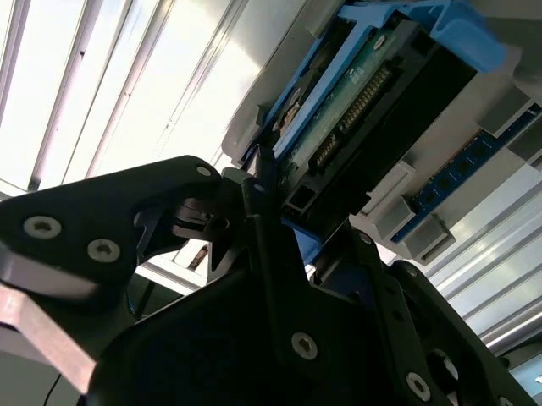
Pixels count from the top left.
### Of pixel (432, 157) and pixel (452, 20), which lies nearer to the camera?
Pixel (452, 20).

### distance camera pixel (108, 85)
0.247 m.

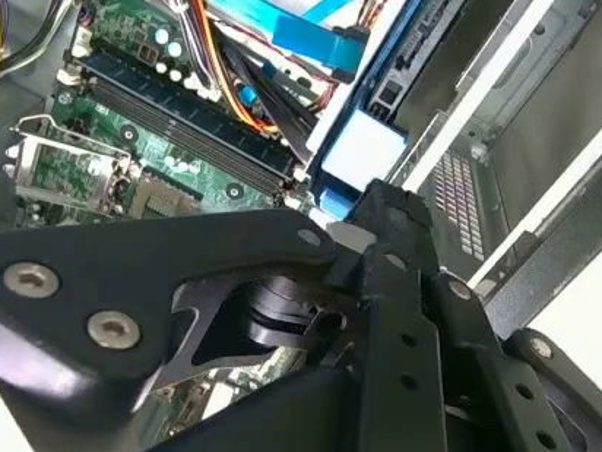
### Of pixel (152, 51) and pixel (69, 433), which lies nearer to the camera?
Pixel (69, 433).

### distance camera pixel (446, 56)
0.190 m.

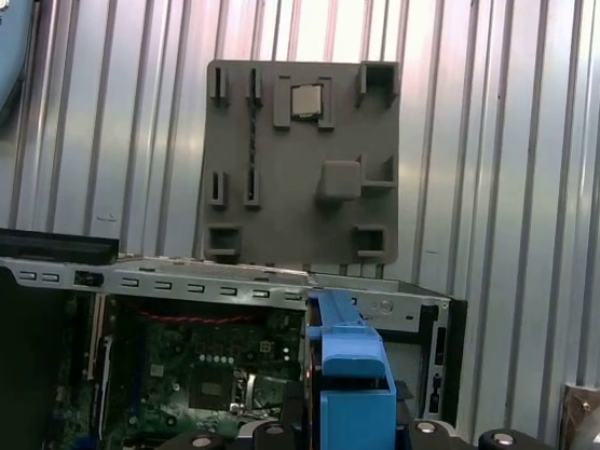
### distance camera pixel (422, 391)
0.298 m.

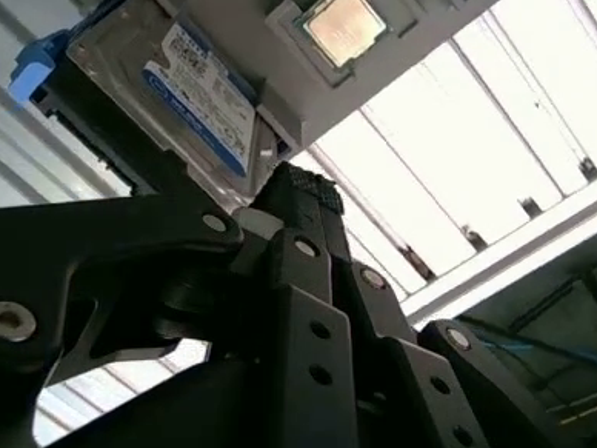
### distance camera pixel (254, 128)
0.301 m.

